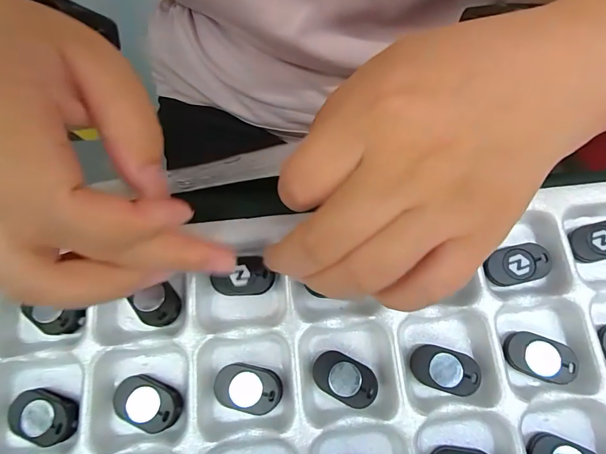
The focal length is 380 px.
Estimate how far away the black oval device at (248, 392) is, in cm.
16.0
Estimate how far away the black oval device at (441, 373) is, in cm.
16.6
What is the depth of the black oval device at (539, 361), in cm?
16.7
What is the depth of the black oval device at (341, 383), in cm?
16.2
